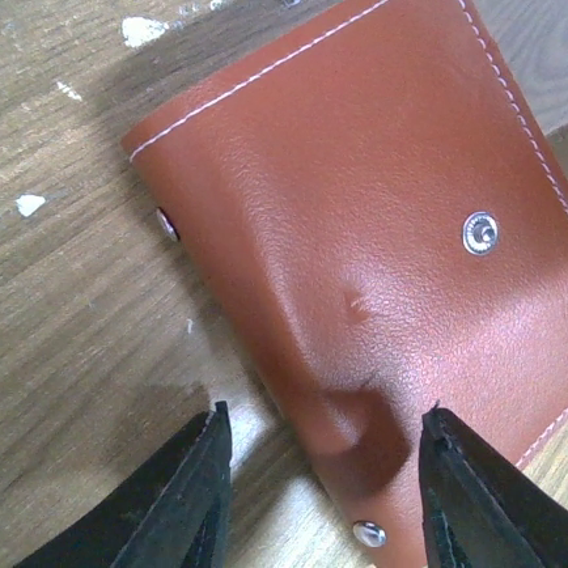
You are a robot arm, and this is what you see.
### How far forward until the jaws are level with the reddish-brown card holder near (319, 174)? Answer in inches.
Roughly 0.7 inches ahead of the tips.

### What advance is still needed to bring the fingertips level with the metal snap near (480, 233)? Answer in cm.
It's 2.5 centimeters.

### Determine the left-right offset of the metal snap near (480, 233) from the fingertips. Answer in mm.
That's 32 millimeters right.

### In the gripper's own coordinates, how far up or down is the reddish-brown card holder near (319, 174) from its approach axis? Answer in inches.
Move the gripper 1.8 inches up.

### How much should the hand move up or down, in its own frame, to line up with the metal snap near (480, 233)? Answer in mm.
The gripper should go 32 millimeters up.

